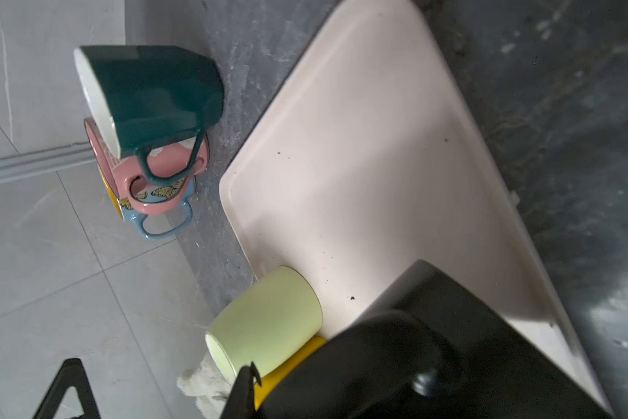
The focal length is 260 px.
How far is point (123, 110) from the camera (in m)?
0.206
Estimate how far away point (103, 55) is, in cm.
20.0
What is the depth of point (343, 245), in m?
0.216
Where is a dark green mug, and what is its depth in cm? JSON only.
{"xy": [152, 90], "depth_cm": 21.7}
